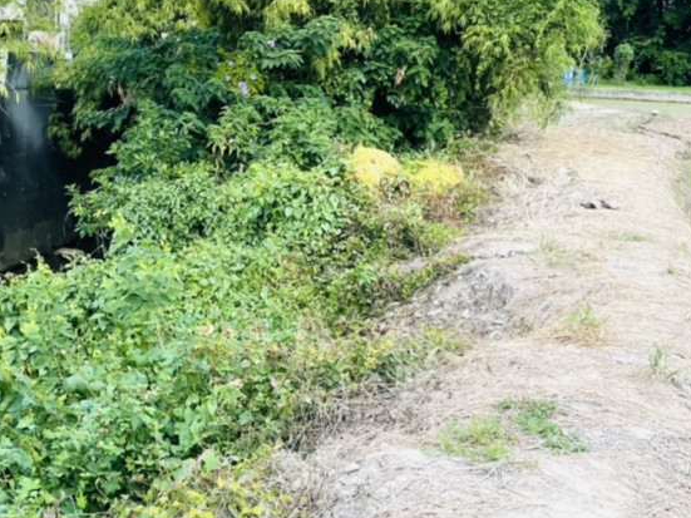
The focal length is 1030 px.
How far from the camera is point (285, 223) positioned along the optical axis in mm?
7469

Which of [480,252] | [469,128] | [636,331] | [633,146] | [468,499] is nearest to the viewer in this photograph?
[468,499]

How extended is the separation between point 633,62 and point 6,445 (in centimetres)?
2733

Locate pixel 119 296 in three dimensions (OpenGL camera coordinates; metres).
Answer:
(-1.19, -0.20, -5.33)

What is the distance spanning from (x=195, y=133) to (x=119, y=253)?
2.95 meters

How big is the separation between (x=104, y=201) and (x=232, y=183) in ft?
4.82

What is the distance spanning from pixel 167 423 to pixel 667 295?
3089mm

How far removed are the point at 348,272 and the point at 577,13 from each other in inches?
220

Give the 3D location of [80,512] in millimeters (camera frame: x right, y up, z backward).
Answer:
(-905, -870, -3413)

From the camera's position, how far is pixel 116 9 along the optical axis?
33.2 feet

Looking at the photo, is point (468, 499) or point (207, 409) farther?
point (207, 409)

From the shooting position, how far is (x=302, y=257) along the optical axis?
691cm

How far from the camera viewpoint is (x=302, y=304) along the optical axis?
5.95 metres

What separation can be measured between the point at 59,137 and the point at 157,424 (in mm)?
9845

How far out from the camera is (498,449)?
139 inches

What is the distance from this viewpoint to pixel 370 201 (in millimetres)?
7998

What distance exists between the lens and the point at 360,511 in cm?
324

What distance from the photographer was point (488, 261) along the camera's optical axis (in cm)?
663

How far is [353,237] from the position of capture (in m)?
7.40

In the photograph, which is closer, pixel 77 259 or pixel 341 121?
pixel 77 259

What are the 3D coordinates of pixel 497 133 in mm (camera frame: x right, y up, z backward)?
(1809, 1518, -12917)

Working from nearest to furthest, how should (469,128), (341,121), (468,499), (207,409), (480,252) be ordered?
(468,499)
(207,409)
(480,252)
(341,121)
(469,128)

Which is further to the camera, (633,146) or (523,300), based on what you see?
(633,146)
